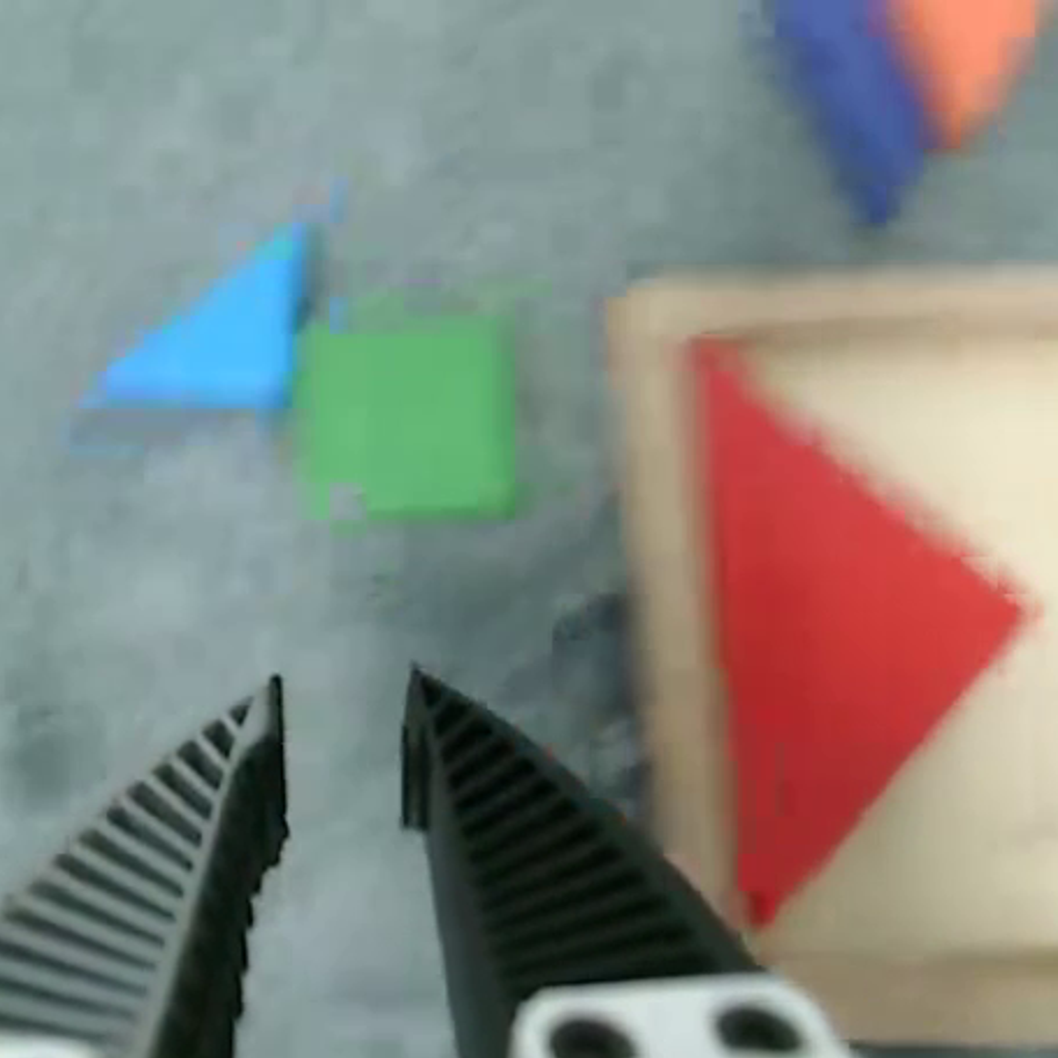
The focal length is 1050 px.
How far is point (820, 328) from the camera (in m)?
0.152
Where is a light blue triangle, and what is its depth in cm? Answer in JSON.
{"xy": [221, 337], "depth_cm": 15.6}
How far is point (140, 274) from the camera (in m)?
0.164
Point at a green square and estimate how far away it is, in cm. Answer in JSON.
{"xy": [409, 418], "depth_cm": 15.1}
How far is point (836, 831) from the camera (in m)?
0.139
